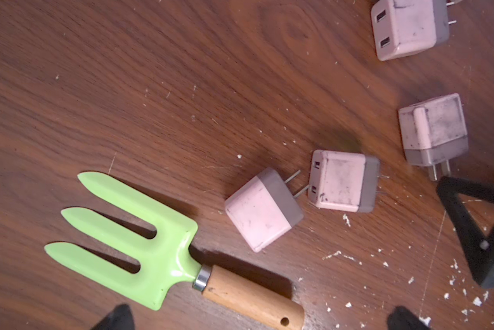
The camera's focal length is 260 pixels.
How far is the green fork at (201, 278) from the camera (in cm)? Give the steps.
Real span ≈ 19.1 cm
Edge pixels: (64, 209), (300, 329)
Span in pixels = sqrt((300 - 64)^2 + (329 - 209)^2) = 265 px
Distance = focal length * real span / span in pixels = 260 * 19.1 / 265 = 18.7 cm
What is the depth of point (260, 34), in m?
0.200
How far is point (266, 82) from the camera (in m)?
0.204
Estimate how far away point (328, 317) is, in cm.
23.1
